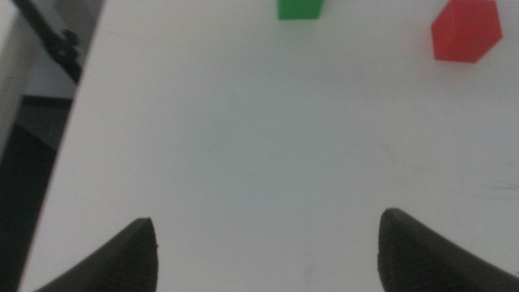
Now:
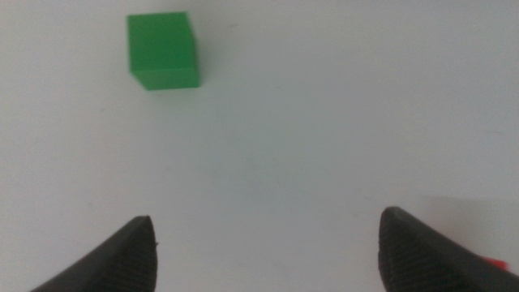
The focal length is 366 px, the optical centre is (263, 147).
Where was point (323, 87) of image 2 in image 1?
[411, 18]
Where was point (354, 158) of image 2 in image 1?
[440, 69]
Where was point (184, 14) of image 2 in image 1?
out of view
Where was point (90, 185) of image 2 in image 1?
[227, 80]
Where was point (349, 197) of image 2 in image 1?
[438, 97]
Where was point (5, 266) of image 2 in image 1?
[156, 136]
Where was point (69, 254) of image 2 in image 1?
[210, 129]
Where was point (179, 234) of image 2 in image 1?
[300, 118]
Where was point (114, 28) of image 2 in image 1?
out of view
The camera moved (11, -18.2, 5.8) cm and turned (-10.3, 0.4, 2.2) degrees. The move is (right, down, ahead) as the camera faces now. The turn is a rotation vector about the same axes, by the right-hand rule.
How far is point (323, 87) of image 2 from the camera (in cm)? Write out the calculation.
In image 1: (411, 18)
Lens distortion: small
Corrected for the turn = (411, 18) rotated by (10.3, -0.4, -2.2) degrees = (414, -68)
Shift in y = -68 − 87 = -155 px
Pixels from centre = -68 − 147 = -215 px
Depth = (focal length × move down − pixels from centre × move ahead) ÷ shift = (366 × (-18.2) − (-215) × 5.8) ÷ (-155) = (-6661.2 − (-1247)) ÷ (-155) = -5414.2 ÷ (-155) = 34.9 cm
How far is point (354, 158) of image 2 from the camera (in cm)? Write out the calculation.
In image 1: (440, 69)
Lens distortion: small
Corrected for the turn = (440, 69) rotated by (10.3, -0.4, -2.2) degrees = (443, -10)
Shift in y = -10 − 158 = -168 px
Pixels from centre = -10 − 147 = -157 px
Depth = (focal length × move down − pixels from centre × move ahead) ÷ shift = (366 × (-18.2) − (-157) × 5.8) ÷ (-168) = (-6661.2 − (-910.6)) ÷ (-168) = -5750.6 ÷ (-168) = 34.2 cm
